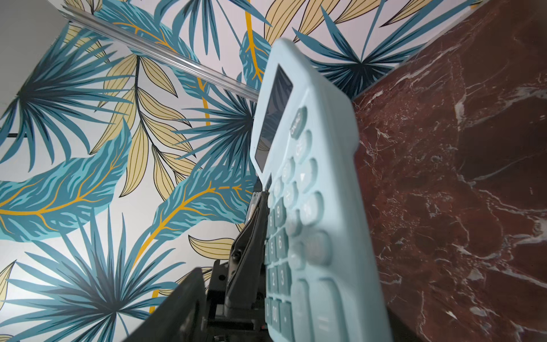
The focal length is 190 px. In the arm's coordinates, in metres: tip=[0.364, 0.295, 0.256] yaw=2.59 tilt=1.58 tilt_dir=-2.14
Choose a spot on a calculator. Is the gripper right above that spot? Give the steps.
Calculator: pixel (308, 207)
Spot straight below the gripper: right of the image
Offset right in the image ≈ 0.047 m, ignoring height (the point only appears left of the landing spot because of the viewpoint)
Offset up in the image ≈ -0.008 m
Image right, in the arm's axes = (cos(yaw), sin(yaw)) = (cos(2.59), sin(2.59)) = (-0.852, 0.524)
Image up, in the arm's axes = (-sin(yaw), cos(yaw)) = (-0.524, -0.852)
Move = offset right × image right + offset up × image up = 0.047 × (-0.852, 0.524) + (-0.008) × (-0.524, -0.852) = (-0.036, 0.031) m
Target = tip + move = (0.364, 0.295) + (-0.036, 0.031) = (0.328, 0.326) m
Distance to move = √((-0.036)² + 0.031²) = 0.048 m
Lined up (within 0.02 m)? 0.048 ≥ 0.02, so no
